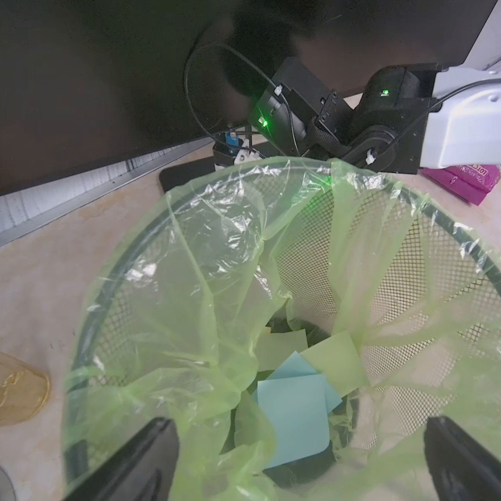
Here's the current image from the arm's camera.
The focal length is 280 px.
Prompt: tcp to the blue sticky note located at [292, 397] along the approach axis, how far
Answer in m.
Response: Roughly 0.13 meters

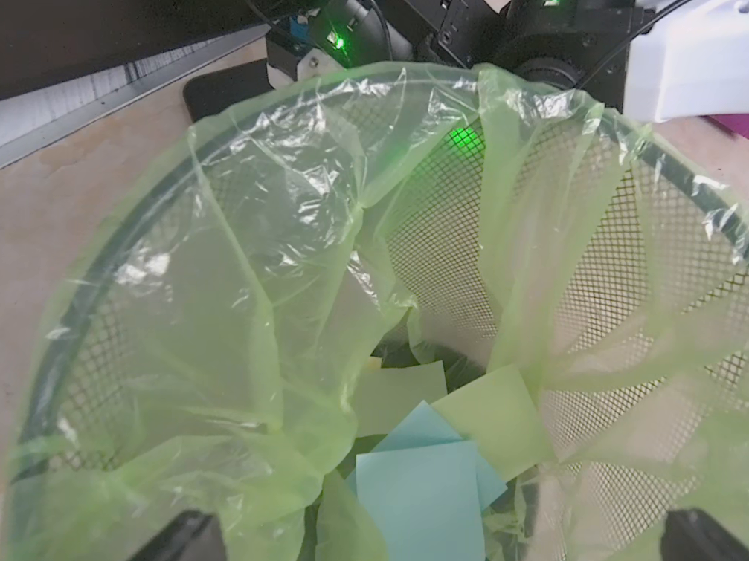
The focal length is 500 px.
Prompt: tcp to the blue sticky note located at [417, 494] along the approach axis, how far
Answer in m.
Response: Roughly 0.13 meters

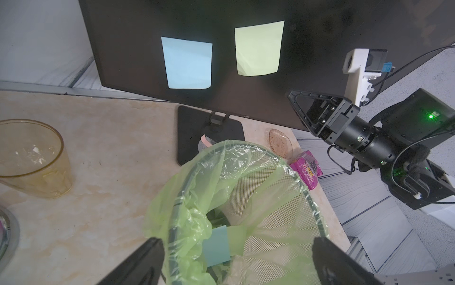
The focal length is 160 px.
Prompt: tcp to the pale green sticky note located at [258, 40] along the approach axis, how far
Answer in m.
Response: Roughly 0.23 meters

